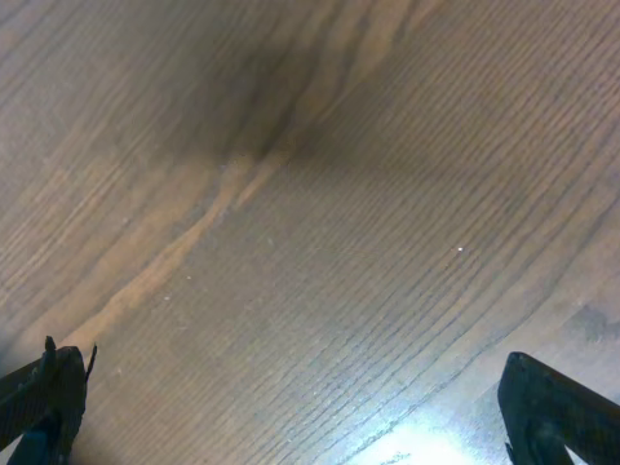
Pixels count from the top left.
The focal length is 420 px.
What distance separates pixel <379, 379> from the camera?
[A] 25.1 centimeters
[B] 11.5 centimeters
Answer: [A] 25.1 centimeters
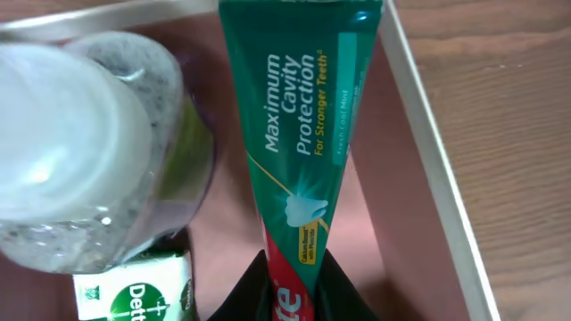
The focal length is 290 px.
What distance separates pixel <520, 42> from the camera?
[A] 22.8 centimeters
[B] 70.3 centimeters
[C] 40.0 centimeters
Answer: [A] 22.8 centimeters
